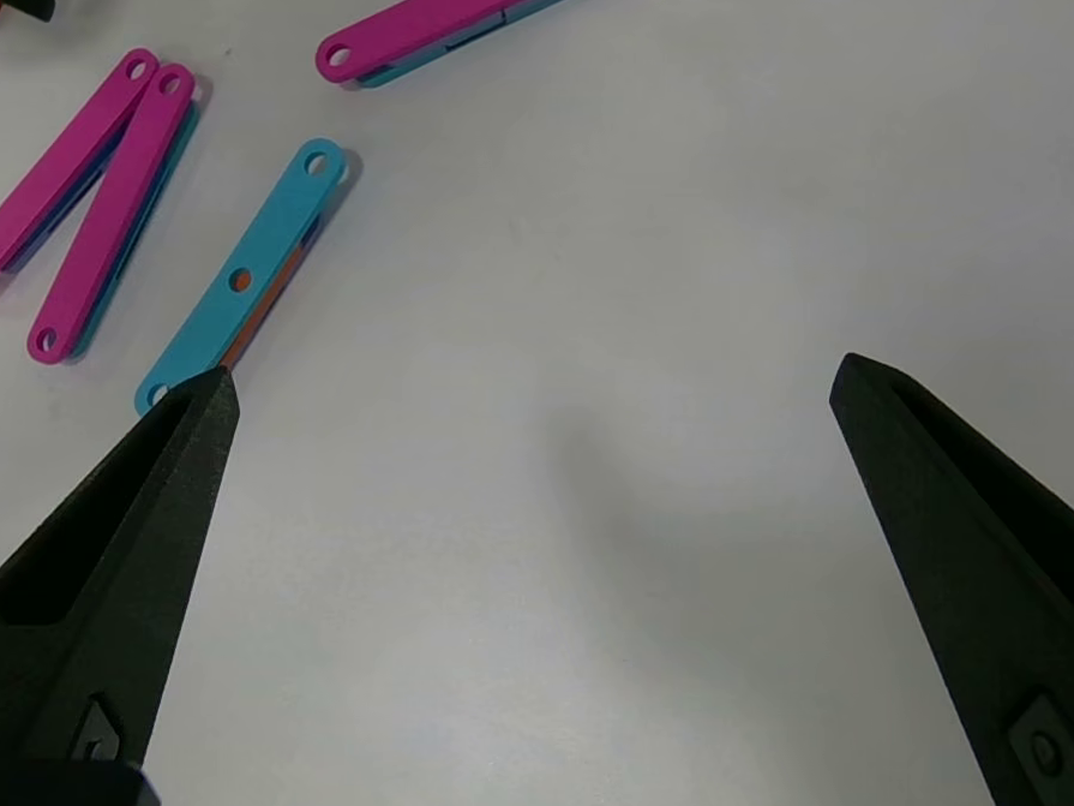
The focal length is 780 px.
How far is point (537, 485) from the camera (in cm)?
24.2
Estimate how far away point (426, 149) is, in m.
0.283
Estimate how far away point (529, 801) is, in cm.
22.1
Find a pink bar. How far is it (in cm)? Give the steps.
Location: (141, 154)
Opposite edges: (42, 361), (182, 66)
Span in pixels = sqrt((182 - 42)^2 + (361 - 66)^2) = 327 px
Physical span ≈ 12.8 cm
Depth = focal length * physical span / span in pixels = 780 * 12.8 / 327 = 30.5 cm
